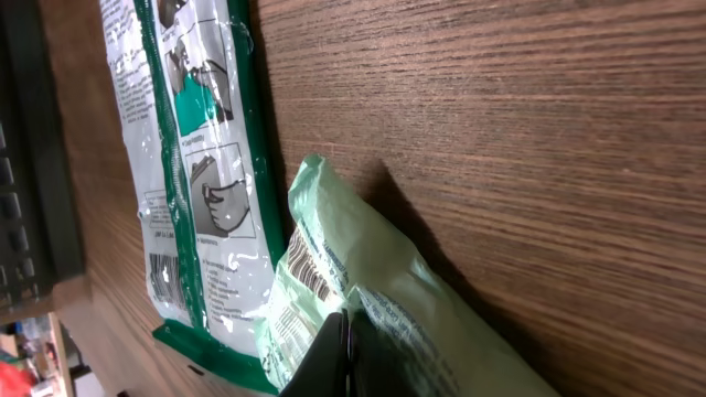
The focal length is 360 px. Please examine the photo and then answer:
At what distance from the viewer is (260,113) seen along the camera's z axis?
142 mm

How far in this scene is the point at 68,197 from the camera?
1.317ft

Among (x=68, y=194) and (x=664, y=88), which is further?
(x=68, y=194)

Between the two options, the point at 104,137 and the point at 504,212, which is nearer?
the point at 504,212

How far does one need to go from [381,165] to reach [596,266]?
0.060 meters

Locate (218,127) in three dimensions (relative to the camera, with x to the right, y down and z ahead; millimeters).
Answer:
(-53, -28, 144)

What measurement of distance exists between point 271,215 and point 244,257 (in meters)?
0.024

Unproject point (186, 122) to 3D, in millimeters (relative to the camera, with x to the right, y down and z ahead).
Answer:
(-72, -33, 158)

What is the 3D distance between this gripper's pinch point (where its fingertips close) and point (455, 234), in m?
0.038

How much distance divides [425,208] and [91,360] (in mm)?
618

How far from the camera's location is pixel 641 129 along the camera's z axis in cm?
6.8

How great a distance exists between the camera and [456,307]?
0.302ft

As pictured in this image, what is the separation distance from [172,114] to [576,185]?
0.545 feet

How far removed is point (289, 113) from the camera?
13.3 cm

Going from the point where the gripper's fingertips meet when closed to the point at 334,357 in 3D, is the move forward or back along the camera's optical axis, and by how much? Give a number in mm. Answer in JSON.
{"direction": "back", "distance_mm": 27}

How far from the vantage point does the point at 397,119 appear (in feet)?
0.338

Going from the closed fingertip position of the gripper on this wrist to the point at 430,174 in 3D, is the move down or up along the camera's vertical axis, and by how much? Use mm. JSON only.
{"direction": "up", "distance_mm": 41}

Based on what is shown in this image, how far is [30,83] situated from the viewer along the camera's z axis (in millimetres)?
370

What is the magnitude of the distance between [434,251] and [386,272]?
1.7cm

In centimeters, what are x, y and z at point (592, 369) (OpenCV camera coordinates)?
(5.5, 3.9, 8.0)

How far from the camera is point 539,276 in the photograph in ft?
0.277

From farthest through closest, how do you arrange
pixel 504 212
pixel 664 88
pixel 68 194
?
1. pixel 68 194
2. pixel 504 212
3. pixel 664 88

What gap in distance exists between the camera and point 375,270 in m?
0.093

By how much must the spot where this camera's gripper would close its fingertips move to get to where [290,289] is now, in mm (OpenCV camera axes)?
(-19, -5, 21)

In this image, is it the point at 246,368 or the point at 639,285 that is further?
the point at 246,368

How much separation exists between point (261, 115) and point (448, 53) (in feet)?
0.263

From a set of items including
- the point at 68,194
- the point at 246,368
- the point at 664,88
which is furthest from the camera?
the point at 68,194
